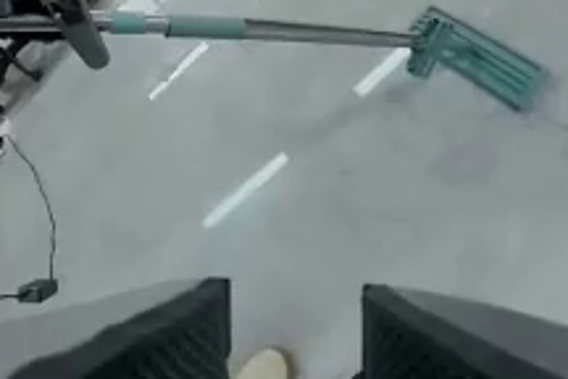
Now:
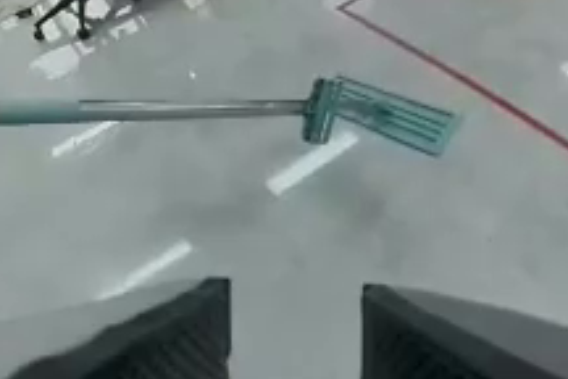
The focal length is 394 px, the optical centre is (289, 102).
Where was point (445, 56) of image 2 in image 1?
out of view
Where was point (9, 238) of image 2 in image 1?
[89, 183]
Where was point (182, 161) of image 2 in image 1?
[233, 79]
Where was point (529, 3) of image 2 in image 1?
out of view
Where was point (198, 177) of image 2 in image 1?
[249, 92]
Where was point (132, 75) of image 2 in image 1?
[178, 4]
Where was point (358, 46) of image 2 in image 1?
out of view
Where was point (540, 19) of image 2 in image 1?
out of view
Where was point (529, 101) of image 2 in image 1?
out of view
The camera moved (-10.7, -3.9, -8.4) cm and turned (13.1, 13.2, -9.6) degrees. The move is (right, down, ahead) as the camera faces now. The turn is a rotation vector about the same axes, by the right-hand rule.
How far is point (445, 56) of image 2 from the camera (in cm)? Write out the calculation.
Match in image 1: out of view, so can't triangulate
Depth by eye ≈ 124.2 cm
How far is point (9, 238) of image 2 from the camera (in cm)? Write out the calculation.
Match in image 1: (89, 183)
Lens distortion: too large to triangulate
Depth by eye ≈ 103.9 cm
